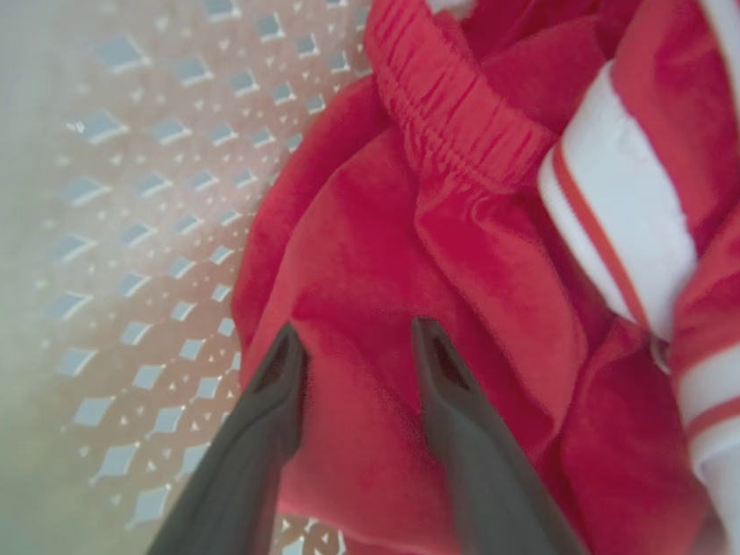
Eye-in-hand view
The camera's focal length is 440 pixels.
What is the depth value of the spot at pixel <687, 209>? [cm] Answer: Approximately 9 centimeters.
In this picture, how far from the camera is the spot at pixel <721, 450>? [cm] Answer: That's 8 centimeters.
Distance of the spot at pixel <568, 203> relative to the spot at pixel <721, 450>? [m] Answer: That's roughly 0.06 meters.
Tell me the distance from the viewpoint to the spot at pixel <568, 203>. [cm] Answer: Depth: 9 centimeters.
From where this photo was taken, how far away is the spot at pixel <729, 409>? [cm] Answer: 8 centimeters or so.
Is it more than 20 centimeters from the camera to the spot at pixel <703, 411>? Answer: nope
